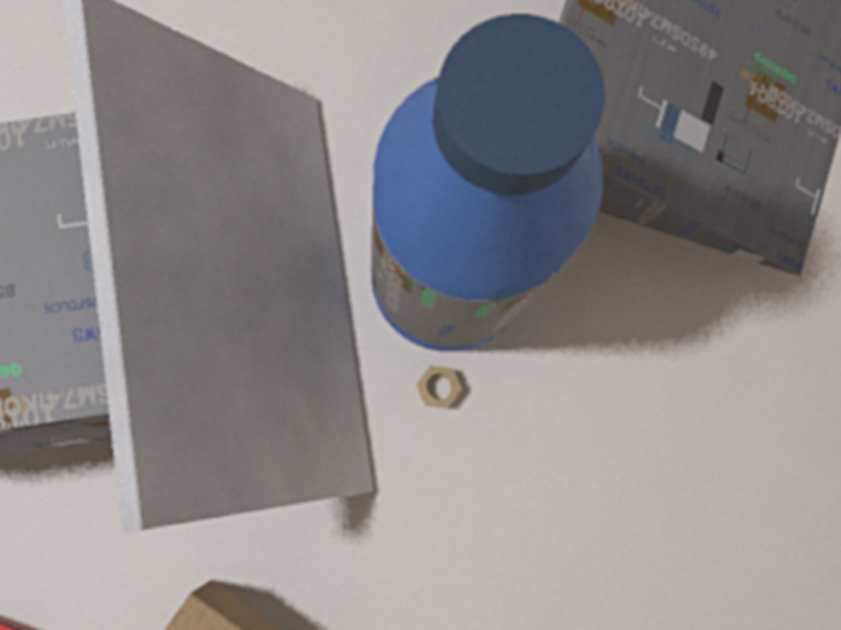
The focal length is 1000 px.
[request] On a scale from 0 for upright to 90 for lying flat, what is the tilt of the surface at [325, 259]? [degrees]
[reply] 30
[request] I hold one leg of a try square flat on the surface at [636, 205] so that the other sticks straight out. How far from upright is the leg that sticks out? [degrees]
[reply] 90
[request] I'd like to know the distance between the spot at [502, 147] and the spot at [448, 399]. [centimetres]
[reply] 16
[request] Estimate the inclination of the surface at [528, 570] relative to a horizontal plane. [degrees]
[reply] 0
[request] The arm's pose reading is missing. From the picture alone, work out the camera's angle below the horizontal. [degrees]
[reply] 80
